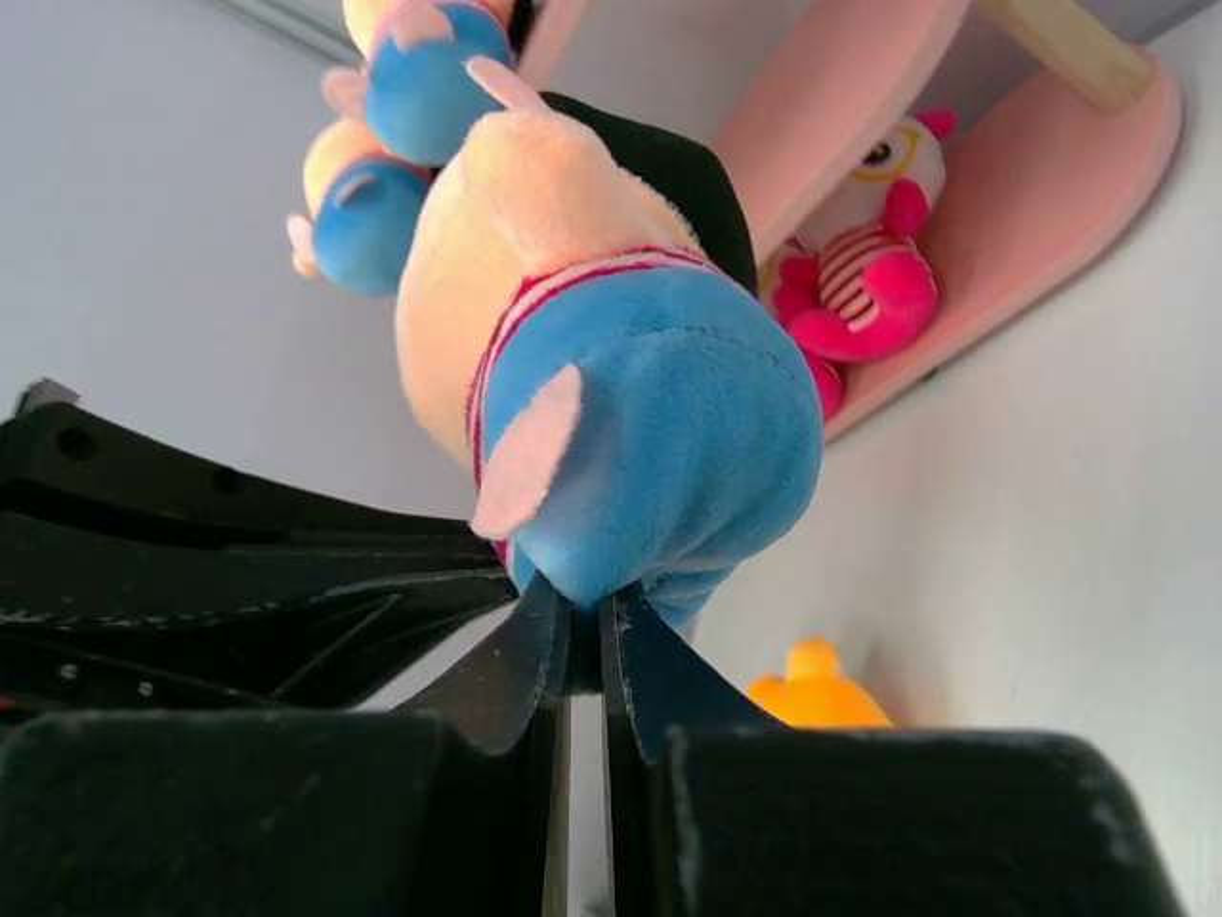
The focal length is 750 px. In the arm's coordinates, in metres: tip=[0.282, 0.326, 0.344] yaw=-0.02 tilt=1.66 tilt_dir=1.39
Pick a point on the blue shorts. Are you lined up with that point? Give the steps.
Blue shorts: at (650, 423)
Spot straight below the gripper: right of the image
Error right in the image ≈ 0.043 m (measured parallel to the ground, though from here the point appears left of the landing spot)
Error up in the image ≈ -0.014 m
Image right, in the arm's axes = (cos(yaw), sin(yaw)) = (cos(-0.02), sin(-0.02)) = (1.000, -0.020)
Image up, in the arm's axes = (-sin(yaw), cos(yaw)) = (0.020, 1.000)
Move = error right × image right + error up × image up = 0.043 × (1.000, -0.020) + (-0.014) × (0.020, 1.000) = (0.043, -0.015) m
Target = tip + move = (0.282, 0.326) + (0.043, -0.015) = (0.325, 0.311) m
Distance to move = √(0.043² + (-0.015)²) = 0.046 m
Lined up (within 0.02 m)? 0.046 ≥ 0.02, so no
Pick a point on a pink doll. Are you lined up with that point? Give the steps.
Pink doll: at (863, 287)
Spot straight below the gripper: right of the image
Error right in the image ≈ -0.015 m
Error up in the image ≈ 0.372 m
Image right, in the arm's axes = (cos(yaw), sin(yaw)) = (cos(-0.02), sin(-0.02)) = (1.000, -0.020)
Image up, in the arm's axes = (-sin(yaw), cos(yaw)) = (0.020, 1.000)
Move = error right × image right + error up × image up = -0.015 × (1.000, -0.020) + 0.372 × (0.020, 1.000) = (-0.008, 0.372) m
Target = tip + move = (0.282, 0.326) + (-0.008, 0.372) = (0.274, 0.698) m
Distance to move = √((-0.008)² + 0.372²) = 0.372 m
Lined up (within 0.02 m)? 0.372 ≥ 0.02, so no
